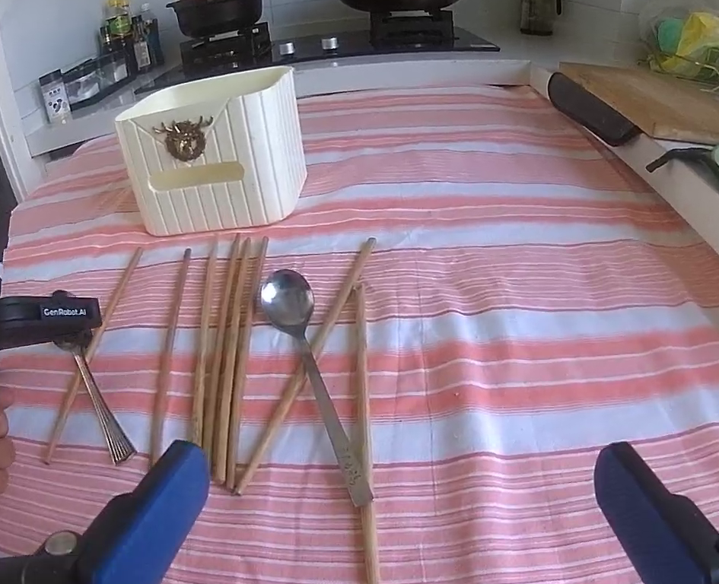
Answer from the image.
the cream utensil holder at 213,160 z-depth	0.389 m
the stove at 331,42 z-depth	0.849 m
the wooden board at 667,106 z-depth	0.438 m
the spot at 507,388 z-depth	0.252 m
the spot at 496,531 z-depth	0.186 m
the spot at 396,163 z-depth	0.499 m
